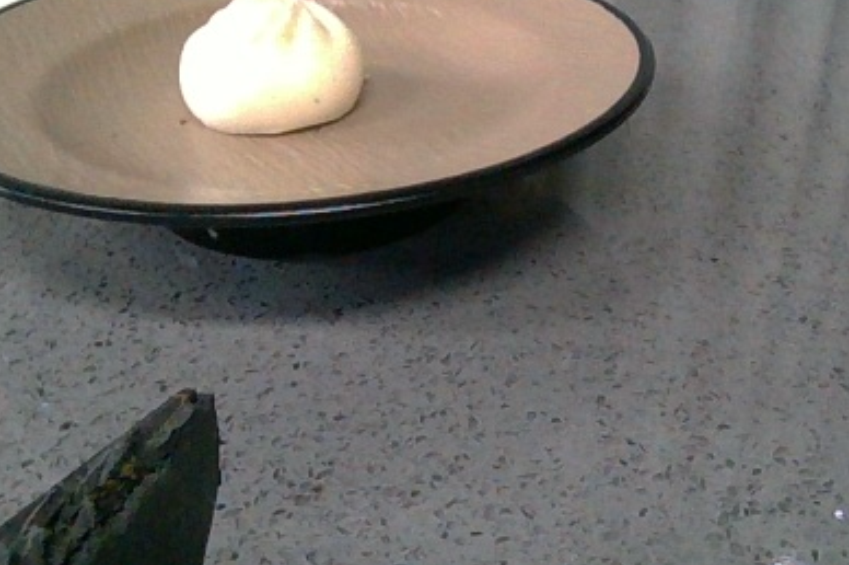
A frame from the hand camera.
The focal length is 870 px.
Prompt: How much left-right adjustment before the fingers are lined up with the pleated creamy-white bun? Reply in plain English.
Response: About 7.2 centimeters to the left.

Prompt: Approach-axis distance from fingertips to the pleated creamy-white bun, please. Reply in plain English.
Response: It's 17.8 centimeters.

